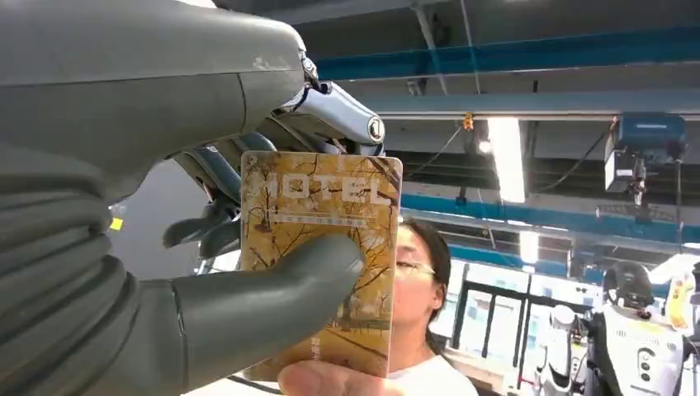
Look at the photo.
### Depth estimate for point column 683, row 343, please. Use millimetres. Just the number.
1372

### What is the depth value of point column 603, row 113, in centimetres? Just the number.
187.5

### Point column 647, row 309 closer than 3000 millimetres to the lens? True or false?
true

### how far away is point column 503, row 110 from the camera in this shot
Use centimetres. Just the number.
215.8

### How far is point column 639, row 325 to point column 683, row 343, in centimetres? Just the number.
14.4

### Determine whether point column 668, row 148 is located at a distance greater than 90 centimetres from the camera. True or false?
true

